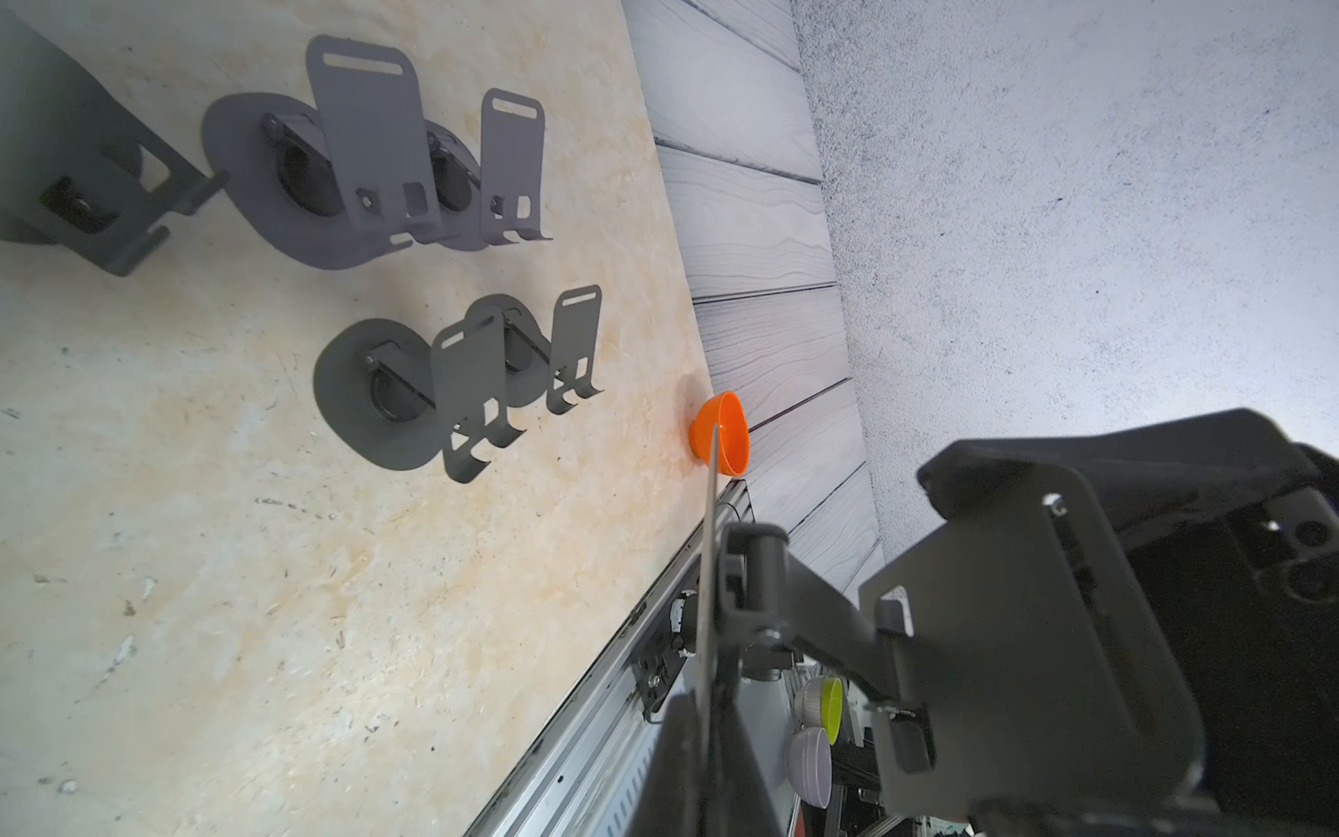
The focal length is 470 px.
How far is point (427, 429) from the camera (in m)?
0.29
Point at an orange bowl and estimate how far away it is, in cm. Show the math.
Position in the image: (722, 411)
Edges: (690, 434), (748, 434)
Size in pixels = 748 - 690 = 58 px
True size: about 8.0 cm
Depth = focal length * true size / size in pixels = 470 * 8.0 / 58 = 64.8 cm
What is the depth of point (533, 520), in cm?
36.8
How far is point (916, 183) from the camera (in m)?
0.67
